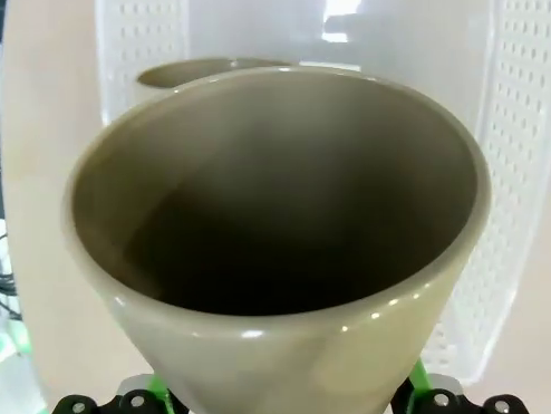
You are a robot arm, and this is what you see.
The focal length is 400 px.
* **the basket @ (523,108) vs the spot at pixel (166,392) nearer:** The spot at pixel (166,392)
* **the spot at pixel (79,111) vs the spot at pixel (110,184) nearer:** The spot at pixel (110,184)
* **the spot at pixel (291,211) vs the spot at pixel (335,51) nearer:** The spot at pixel (291,211)
* **the spot at pixel (400,223) vs the spot at pixel (237,368) nearer:** The spot at pixel (237,368)
